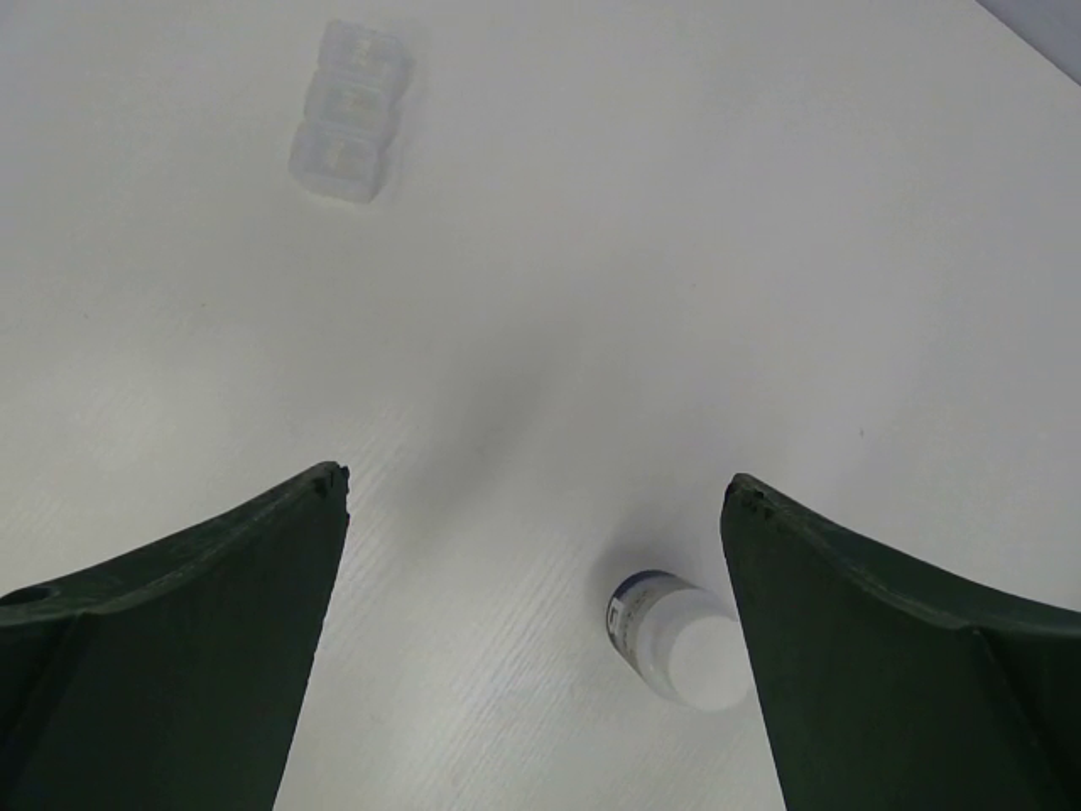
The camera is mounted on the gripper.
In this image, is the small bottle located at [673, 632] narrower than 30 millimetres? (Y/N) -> N
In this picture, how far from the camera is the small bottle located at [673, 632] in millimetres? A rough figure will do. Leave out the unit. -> 271
